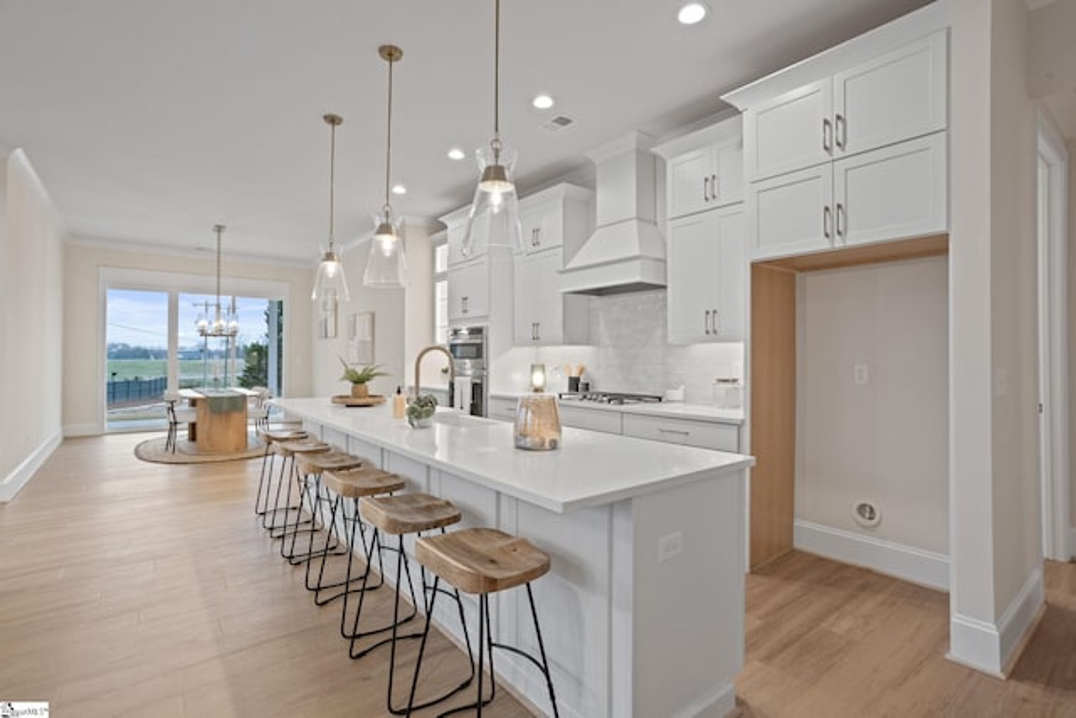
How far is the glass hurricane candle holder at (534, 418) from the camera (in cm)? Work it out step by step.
Edges: (537, 393), (537, 450)
Actual size ≈ 23.1 cm
Size in the image = 450 - 393 = 57 px
Focal length ≈ 550 px
Distance = focal length * actual size / size in the image = 550 * 23.1 / 57 = 222.9 cm
